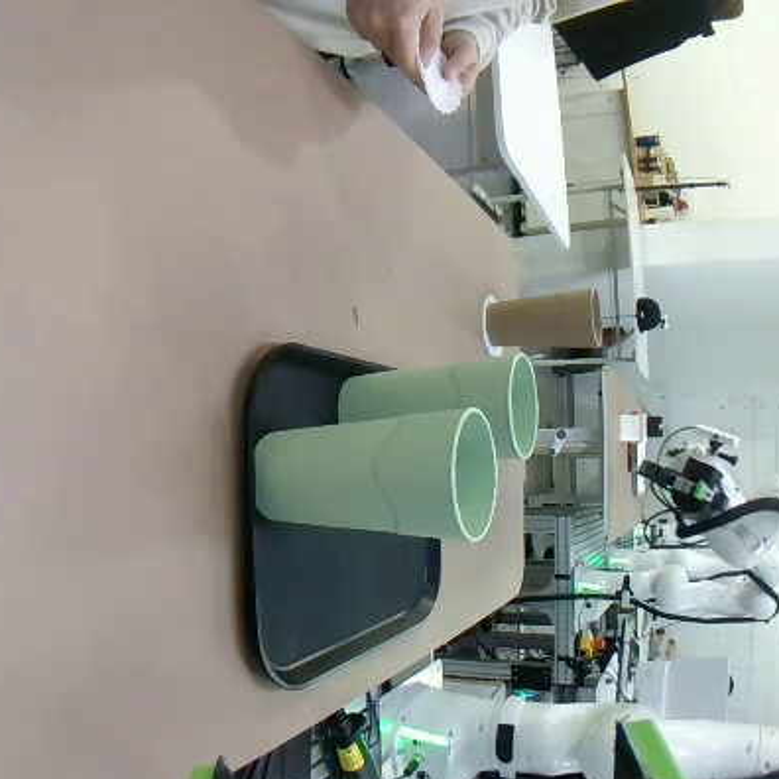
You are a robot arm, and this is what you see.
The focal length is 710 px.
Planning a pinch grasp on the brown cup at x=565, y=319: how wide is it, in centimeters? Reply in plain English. From the image, the width of the brown cup at x=565, y=319 is estimated at 7.3 cm.
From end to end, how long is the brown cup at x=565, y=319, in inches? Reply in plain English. The true length of the brown cup at x=565, y=319, not its pixel size, is 6.5 in.
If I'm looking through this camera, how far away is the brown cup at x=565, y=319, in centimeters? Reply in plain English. The brown cup at x=565, y=319 has a depth from the camera of 95.7 cm.
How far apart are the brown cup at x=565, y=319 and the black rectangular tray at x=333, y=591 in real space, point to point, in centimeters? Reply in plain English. From the brown cup at x=565, y=319 to the black rectangular tray at x=333, y=591 it is 54.4 cm.
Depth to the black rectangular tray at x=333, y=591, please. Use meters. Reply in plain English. The distance from the camera to the black rectangular tray at x=333, y=591 is 0.613 m.
